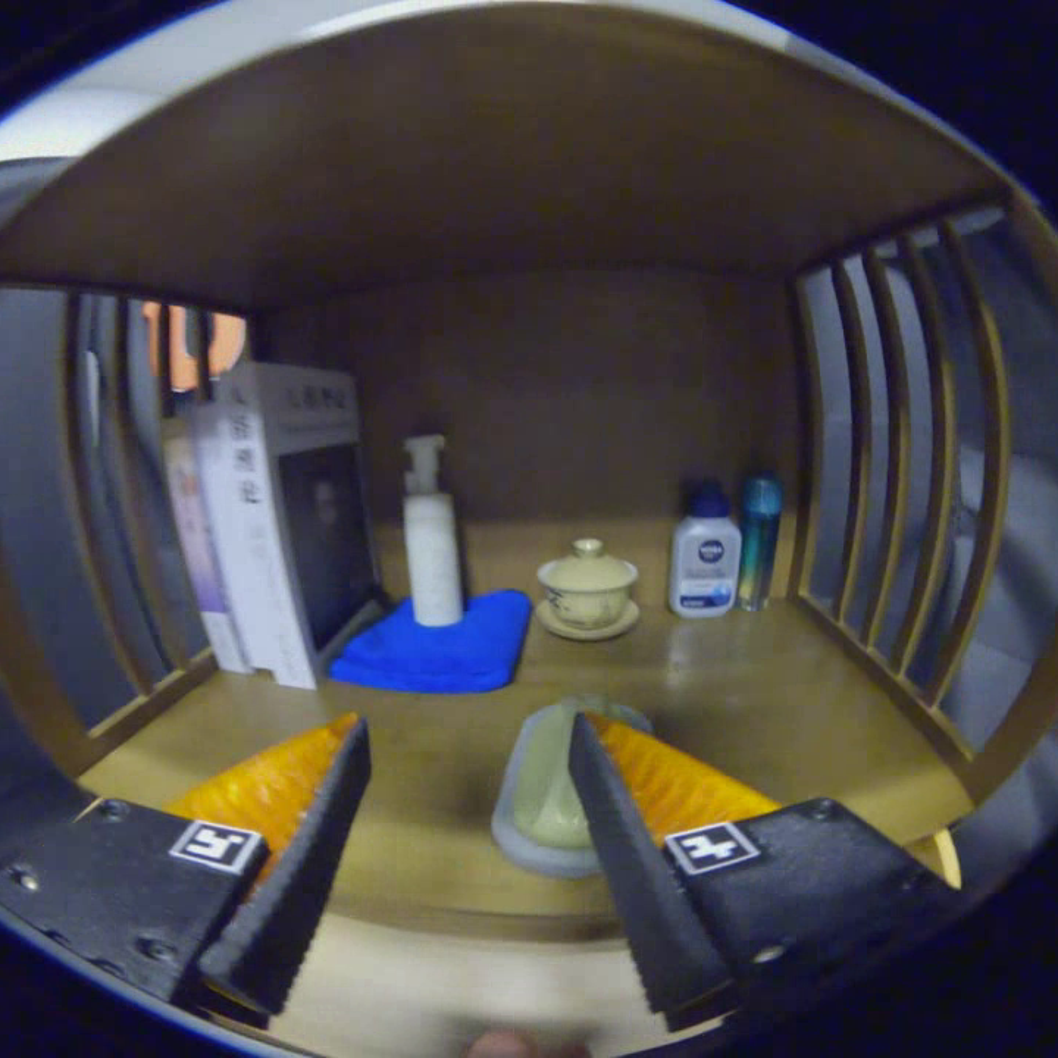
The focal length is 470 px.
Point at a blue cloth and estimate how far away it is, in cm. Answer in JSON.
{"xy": [457, 659], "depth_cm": 32.2}
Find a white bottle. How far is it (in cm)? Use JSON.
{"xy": [431, 545], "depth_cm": 39.4}
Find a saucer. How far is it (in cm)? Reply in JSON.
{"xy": [614, 629], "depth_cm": 36.1}
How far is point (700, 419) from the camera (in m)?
0.372
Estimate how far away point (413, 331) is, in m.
0.392
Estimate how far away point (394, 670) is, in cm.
32.3
